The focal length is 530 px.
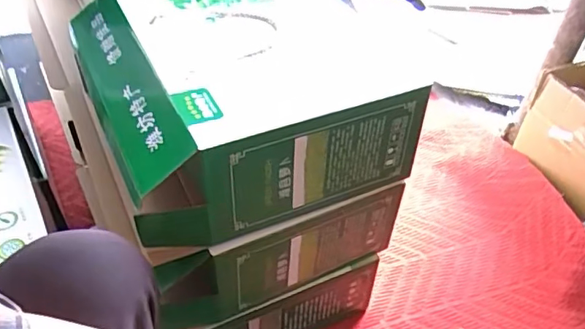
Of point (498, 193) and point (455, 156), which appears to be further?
point (455, 156)

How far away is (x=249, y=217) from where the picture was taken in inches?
22.75

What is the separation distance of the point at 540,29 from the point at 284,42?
3.777ft

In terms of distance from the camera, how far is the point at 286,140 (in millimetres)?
524

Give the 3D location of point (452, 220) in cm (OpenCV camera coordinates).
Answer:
(30.5, 10.7, 100.7)

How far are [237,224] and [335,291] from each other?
0.827ft

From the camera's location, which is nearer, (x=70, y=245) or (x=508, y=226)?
(x=70, y=245)

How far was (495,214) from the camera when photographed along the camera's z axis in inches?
39.10

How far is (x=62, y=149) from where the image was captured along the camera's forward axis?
1.14 m

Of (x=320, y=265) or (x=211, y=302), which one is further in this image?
(x=320, y=265)

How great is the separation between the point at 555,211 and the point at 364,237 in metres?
0.39

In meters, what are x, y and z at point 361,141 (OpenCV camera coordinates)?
(0.076, -0.025, 0.580)

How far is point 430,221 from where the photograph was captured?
1003 millimetres

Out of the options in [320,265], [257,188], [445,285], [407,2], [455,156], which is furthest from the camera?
[407,2]

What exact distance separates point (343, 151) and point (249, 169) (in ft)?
0.36

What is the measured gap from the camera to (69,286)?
0.40 meters

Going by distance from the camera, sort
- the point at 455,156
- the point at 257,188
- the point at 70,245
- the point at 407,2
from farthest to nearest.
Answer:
the point at 407,2, the point at 455,156, the point at 257,188, the point at 70,245

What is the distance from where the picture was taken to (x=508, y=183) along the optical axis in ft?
3.26

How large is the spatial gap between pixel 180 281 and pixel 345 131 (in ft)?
0.80

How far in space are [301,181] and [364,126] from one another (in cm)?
8.9

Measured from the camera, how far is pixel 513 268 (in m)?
0.93

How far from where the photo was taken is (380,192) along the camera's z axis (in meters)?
0.66

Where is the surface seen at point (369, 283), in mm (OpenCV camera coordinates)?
(118, 180, 800)
